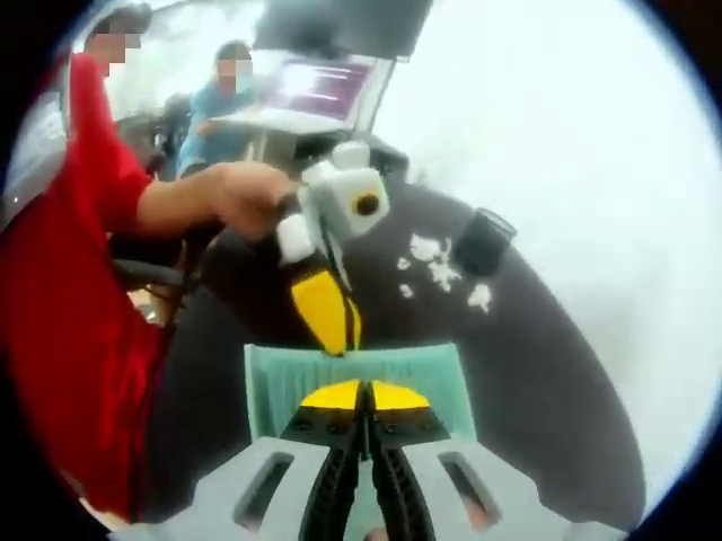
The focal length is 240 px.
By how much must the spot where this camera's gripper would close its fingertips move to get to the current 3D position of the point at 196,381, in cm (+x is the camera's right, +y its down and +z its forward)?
(-13.7, 2.7, 0.5)

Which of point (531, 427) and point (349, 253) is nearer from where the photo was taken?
point (531, 427)

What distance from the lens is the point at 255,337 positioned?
0.183m

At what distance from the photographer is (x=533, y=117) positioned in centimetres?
48.9

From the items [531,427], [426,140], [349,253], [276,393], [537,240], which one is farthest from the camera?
[426,140]

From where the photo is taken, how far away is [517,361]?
246 millimetres

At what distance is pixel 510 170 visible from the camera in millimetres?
618

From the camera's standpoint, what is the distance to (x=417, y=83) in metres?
1.229

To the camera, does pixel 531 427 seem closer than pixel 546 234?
Yes

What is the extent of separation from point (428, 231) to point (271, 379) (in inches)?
16.62

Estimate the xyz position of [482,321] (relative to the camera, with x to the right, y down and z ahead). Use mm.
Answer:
(158, 68, 290)

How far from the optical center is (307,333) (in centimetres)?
20.5

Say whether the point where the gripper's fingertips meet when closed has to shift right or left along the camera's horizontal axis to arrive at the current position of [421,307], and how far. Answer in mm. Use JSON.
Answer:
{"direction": "right", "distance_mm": 57}

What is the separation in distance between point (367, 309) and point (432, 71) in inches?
61.61

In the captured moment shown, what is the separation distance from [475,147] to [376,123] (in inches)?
61.90

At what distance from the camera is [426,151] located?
114.1cm

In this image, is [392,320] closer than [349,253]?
Yes

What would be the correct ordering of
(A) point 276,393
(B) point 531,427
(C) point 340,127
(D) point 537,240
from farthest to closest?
(C) point 340,127 > (D) point 537,240 > (B) point 531,427 > (A) point 276,393

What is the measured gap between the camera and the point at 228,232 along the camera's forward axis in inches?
11.13

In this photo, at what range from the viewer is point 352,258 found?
0.317 metres

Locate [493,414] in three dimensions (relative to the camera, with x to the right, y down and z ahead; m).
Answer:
(0.127, 0.141, 0.179)

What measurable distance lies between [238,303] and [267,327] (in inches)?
1.57

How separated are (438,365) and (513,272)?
443 millimetres

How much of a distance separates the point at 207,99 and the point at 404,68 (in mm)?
1529

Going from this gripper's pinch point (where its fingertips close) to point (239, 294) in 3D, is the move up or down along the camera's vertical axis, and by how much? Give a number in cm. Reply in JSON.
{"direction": "up", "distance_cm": 3.2}

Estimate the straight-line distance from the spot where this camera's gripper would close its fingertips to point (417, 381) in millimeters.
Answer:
23

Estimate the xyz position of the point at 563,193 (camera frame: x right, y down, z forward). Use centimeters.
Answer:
(51.4, -20.2, 43.4)
